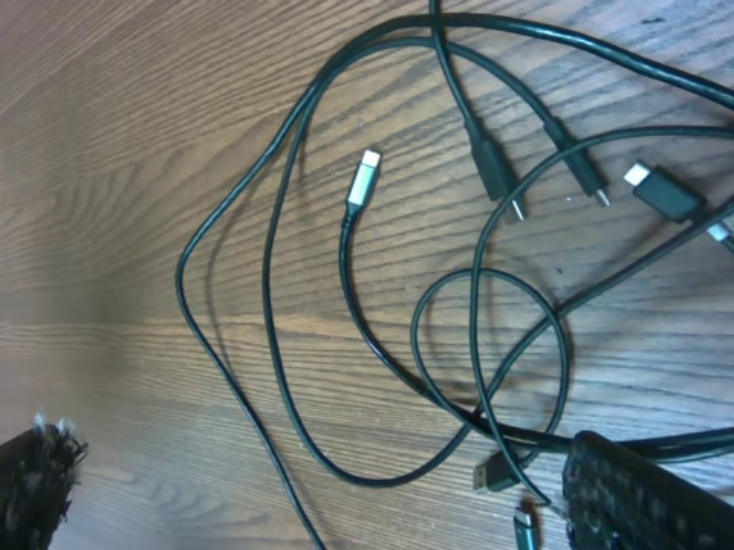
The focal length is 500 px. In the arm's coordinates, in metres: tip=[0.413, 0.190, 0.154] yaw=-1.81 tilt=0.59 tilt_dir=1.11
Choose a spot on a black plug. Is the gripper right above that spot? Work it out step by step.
Black plug: at (664, 193)
Spot straight below the gripper: (524, 261)
Offset right in the picture ≈ 0.047 m
Offset up in the picture ≈ 0.036 m
Picture right, in the arm's axes = (cos(yaw), sin(yaw)) = (cos(-1.81), sin(-1.81)) = (-0.237, -0.972)
Picture up, in the arm's axes = (-sin(yaw), cos(yaw)) = (0.972, -0.237)
Move = offset right × picture right + offset up × picture up = 0.047 × (-0.237, -0.972) + 0.036 × (0.972, -0.237) = (0.024, -0.054) m
Goal = tip + move = (0.413, 0.190) + (0.024, -0.054) = (0.437, 0.136) m
Distance to move = √(0.024² + (-0.054)²) = 0.059 m
Lined up (within 0.02 m)? 0.059 ≥ 0.02, so no
